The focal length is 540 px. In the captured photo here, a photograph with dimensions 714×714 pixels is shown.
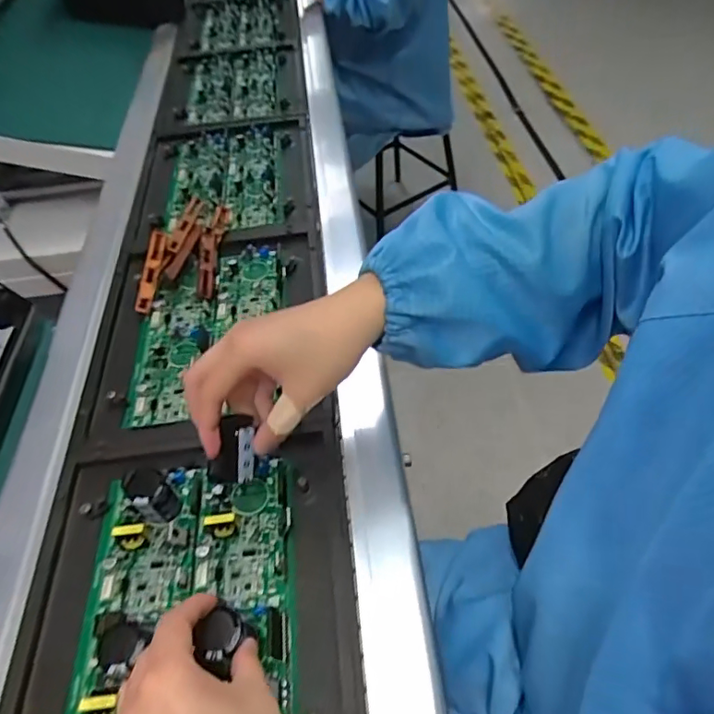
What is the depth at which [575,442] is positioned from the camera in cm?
119.8

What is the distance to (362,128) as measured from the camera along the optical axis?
53.71 inches

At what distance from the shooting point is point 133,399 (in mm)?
503

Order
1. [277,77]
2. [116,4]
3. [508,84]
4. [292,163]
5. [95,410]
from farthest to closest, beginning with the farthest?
[508,84] → [116,4] → [277,77] → [292,163] → [95,410]

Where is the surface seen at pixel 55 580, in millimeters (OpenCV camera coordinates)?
(-235, 175, 420)

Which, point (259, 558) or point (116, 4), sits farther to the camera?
point (116, 4)

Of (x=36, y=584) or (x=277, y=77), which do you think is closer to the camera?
(x=36, y=584)

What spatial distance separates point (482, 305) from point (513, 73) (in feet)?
8.403

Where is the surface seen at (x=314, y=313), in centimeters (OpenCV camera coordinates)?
(-2.9, -3.0, 36.7)

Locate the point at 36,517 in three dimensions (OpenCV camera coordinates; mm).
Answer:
(-260, 130, 436)

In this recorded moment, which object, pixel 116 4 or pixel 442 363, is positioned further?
pixel 116 4

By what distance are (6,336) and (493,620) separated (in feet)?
1.648

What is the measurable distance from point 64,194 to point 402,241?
75.3 cm

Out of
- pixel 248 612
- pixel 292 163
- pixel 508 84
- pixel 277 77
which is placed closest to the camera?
pixel 248 612

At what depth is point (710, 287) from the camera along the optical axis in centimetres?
27.5

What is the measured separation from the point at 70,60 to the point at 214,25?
0.918ft

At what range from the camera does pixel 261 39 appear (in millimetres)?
992

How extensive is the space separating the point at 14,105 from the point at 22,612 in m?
0.820

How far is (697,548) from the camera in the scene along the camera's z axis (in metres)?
0.247

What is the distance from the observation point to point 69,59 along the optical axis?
920mm

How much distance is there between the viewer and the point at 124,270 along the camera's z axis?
0.603 m

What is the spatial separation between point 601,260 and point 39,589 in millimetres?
494

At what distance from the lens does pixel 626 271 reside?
0.391 metres
